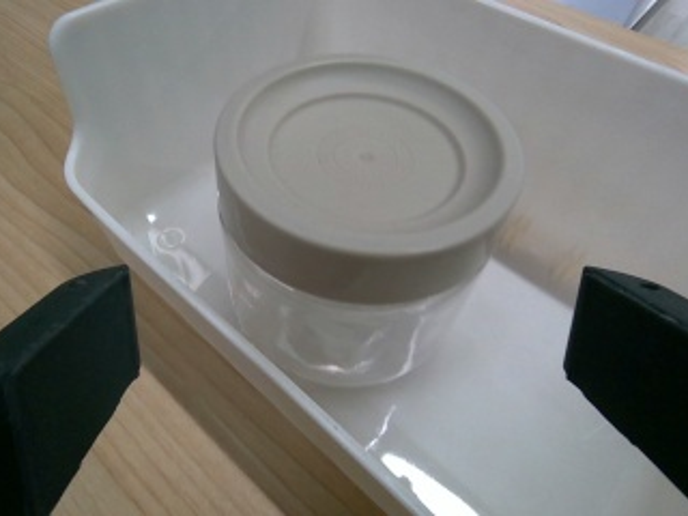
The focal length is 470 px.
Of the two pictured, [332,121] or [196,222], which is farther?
[196,222]

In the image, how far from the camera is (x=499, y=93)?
0.188 metres

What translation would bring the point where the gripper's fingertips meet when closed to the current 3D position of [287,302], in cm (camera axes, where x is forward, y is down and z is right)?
(1.2, 0.5, -1.6)

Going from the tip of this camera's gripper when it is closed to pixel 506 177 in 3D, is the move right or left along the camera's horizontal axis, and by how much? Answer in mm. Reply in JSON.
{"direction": "right", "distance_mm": 39}

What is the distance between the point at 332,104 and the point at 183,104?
0.296 ft

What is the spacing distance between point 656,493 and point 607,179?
0.108 metres

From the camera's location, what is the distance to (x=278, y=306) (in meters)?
0.129

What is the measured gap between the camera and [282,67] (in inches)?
5.39

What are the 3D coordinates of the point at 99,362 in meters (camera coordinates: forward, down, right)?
(0.074, 0.017, -0.040)

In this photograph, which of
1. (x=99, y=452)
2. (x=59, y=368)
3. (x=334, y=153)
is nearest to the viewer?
(x=59, y=368)

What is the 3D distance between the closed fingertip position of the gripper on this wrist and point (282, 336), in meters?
0.043

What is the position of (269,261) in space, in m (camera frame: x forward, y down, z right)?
(0.109, 0.001, -0.018)

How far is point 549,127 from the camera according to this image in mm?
183

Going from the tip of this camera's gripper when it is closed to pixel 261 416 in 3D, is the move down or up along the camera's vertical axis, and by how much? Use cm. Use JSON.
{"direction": "down", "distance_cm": 5.0}

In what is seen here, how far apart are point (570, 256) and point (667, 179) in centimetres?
4.7

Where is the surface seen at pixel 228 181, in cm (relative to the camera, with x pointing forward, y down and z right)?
(10.7, -1.8, -2.7)

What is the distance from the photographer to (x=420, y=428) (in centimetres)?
16.6

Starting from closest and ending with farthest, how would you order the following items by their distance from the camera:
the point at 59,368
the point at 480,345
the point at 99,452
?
the point at 59,368 → the point at 99,452 → the point at 480,345

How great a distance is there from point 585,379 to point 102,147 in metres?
0.174

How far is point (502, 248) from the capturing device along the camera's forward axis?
0.703ft

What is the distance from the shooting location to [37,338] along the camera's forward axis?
0.200ft

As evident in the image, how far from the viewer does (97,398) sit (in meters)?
0.073

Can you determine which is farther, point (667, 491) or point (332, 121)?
point (667, 491)

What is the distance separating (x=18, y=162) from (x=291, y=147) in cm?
18.8

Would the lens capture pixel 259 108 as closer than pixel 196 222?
Yes

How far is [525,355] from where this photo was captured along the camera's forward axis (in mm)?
187

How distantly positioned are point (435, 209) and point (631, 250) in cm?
11.3
